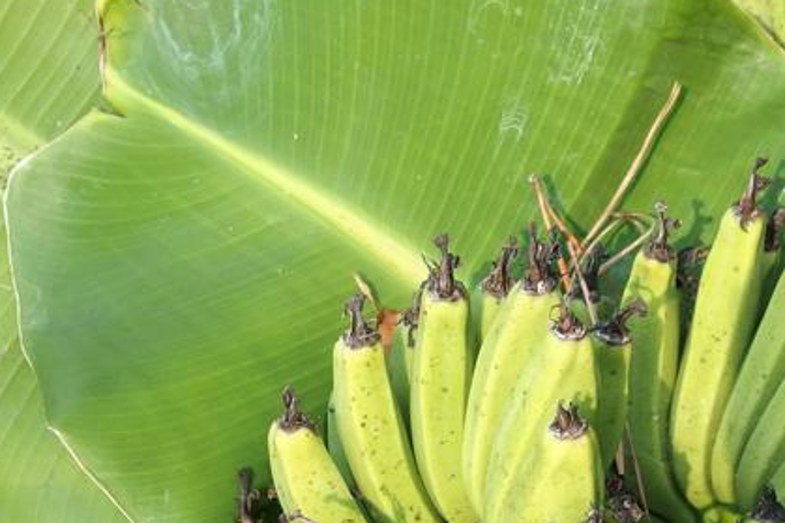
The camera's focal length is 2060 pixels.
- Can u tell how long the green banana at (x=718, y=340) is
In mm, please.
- 141 millimetres
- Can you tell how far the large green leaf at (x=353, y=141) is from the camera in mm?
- 915 millimetres
